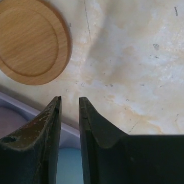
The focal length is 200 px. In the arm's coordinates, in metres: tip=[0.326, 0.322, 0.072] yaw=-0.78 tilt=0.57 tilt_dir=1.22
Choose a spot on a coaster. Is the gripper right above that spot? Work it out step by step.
Coaster: pixel (28, 39)
Where the gripper would land: (85, 72)
Error right in the picture ≈ -0.055 m
Error up in the picture ≈ 0.031 m
Picture right, in the arm's axes = (cos(yaw), sin(yaw)) = (cos(-0.78), sin(-0.78)) = (0.711, -0.703)
Picture up, in the arm's axes = (-sin(yaw), cos(yaw)) = (0.703, 0.711)
Move = error right · picture right + error up · picture up = -0.055 · (0.711, -0.703) + 0.031 · (0.703, 0.711) = (-0.017, 0.061) m
Goal = tip + move = (0.326, 0.322) + (-0.017, 0.061) = (0.309, 0.383) m
Distance to move = √((-0.017)² + 0.061²) = 0.063 m
Lined up (within 0.02 m)? 0.063 ≥ 0.02, so no
